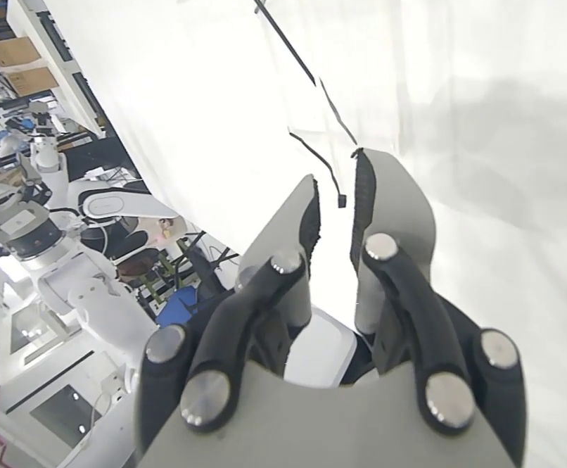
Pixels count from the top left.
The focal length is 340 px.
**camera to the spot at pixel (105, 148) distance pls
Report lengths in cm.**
253.4 cm.

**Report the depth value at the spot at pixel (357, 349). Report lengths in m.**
0.584 m.

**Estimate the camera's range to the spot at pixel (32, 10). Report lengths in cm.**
128.1 cm.

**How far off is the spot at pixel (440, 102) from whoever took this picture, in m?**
0.113 m.

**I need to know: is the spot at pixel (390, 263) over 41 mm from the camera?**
Yes.

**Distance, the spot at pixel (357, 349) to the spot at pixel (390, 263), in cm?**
54.9 cm.

